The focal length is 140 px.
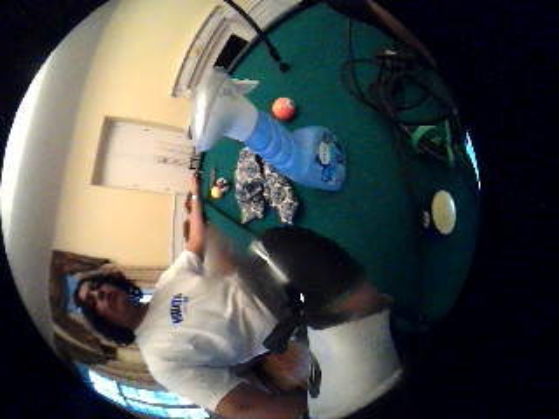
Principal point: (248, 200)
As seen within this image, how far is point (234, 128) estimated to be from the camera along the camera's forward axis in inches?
4.14

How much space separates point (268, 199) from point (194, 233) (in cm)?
49.7

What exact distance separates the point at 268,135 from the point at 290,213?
0.558 feet

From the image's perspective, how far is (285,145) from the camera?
0.129 meters

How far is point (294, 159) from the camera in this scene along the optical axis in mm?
139

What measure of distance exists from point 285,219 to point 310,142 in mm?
159

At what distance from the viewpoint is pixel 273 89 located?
0.396m

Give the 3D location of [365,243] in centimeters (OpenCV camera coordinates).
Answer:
(17.7, 6.5, 15.6)

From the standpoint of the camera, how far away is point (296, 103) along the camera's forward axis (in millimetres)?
305

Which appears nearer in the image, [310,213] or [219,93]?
[219,93]

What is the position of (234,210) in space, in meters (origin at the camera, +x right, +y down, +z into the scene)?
(-0.049, 0.038, 0.510)

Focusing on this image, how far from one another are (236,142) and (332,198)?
494 mm

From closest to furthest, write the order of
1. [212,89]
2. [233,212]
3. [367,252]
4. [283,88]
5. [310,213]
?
[212,89], [367,252], [310,213], [283,88], [233,212]

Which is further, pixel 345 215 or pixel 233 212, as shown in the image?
pixel 233 212

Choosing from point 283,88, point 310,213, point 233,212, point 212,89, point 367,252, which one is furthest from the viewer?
point 233,212

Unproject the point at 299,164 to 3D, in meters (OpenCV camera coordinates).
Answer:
(0.058, -0.040, 0.144)

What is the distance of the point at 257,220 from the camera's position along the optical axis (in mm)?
387

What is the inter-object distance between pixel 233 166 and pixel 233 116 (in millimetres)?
492

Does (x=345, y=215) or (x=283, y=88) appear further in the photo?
(x=283, y=88)

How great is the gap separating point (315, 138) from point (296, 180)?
0.213 ft

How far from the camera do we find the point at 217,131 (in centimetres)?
9.7

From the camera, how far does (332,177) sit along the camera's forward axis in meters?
0.172

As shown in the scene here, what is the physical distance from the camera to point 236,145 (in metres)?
0.578
